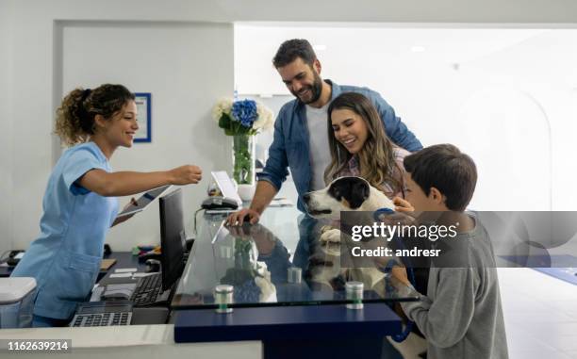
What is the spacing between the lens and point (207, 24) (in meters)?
3.15

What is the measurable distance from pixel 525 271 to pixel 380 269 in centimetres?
465

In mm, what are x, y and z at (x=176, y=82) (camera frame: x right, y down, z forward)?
(-706, -613, 3176)

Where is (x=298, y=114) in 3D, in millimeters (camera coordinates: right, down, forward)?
(43, -279, 2160)

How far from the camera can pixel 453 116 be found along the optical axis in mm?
6906

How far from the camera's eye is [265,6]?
306 centimetres

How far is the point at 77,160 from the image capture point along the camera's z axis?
1.55 metres

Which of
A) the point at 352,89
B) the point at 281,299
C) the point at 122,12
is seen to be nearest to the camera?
the point at 281,299

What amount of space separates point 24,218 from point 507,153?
224 inches

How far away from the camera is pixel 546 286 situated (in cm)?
445

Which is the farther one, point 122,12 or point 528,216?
point 122,12

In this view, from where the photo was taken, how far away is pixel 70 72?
123 inches

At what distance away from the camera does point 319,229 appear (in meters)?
1.71

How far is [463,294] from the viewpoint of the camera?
1138mm

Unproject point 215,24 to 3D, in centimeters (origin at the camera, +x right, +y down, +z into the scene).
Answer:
(-46, -98, 315)

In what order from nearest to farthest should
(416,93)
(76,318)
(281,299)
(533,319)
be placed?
1. (281,299)
2. (76,318)
3. (533,319)
4. (416,93)

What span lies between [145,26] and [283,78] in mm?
1496

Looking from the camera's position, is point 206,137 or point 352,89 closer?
point 352,89

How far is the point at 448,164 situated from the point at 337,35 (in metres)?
4.10

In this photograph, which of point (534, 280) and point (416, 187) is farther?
point (534, 280)

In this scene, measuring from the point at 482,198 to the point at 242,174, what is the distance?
15.0ft

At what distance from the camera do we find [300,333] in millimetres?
875

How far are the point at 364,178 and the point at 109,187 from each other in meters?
0.86
